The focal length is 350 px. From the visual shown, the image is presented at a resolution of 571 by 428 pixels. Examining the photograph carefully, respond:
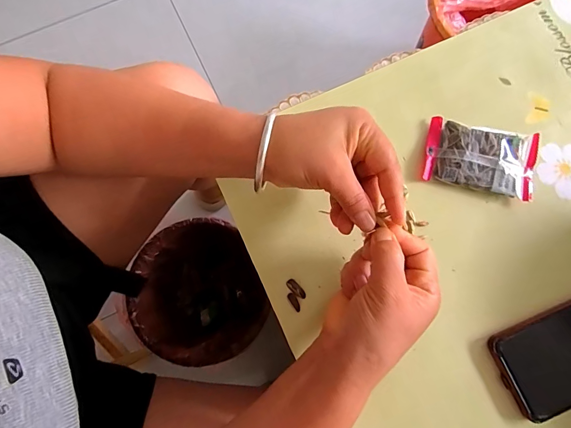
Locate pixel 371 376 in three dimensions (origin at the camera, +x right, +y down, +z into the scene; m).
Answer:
(0.059, 0.113, 0.242)

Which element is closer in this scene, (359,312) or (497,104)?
(359,312)

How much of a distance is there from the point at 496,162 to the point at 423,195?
0.075 m

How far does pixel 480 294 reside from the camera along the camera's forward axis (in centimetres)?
32.7

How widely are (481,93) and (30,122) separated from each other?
423 mm

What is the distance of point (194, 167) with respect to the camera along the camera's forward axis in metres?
0.292

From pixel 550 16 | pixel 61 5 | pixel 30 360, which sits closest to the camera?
pixel 30 360

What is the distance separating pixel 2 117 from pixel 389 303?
1.025 ft

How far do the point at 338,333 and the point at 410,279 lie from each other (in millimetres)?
69

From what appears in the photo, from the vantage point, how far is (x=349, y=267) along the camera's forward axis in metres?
0.286

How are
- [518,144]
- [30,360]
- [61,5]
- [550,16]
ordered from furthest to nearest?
[61,5] > [550,16] > [518,144] > [30,360]

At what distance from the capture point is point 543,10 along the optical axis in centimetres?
39.0

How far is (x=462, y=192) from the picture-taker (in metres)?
0.346

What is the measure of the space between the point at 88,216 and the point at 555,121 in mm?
508

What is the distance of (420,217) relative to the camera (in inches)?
13.42

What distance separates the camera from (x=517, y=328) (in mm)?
314

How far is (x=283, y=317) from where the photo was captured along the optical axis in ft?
1.050

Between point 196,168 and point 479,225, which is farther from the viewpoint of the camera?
point 479,225

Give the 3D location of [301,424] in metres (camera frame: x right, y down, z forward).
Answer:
(0.011, 0.147, 0.243)

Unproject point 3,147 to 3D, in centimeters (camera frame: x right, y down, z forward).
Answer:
(-21.6, -5.1, 26.6)

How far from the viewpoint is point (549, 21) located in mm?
388

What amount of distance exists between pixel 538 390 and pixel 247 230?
29.6cm
